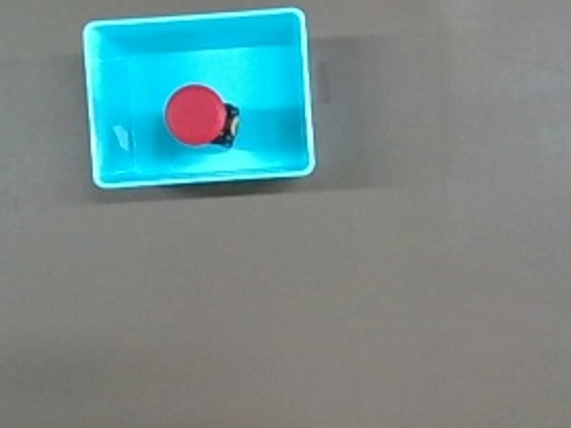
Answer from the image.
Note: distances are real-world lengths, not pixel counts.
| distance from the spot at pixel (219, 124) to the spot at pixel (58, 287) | 18.8 cm |
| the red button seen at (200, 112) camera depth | 51.1 cm |
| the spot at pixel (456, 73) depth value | 57.4 cm |
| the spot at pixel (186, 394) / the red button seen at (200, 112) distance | 21.4 cm |
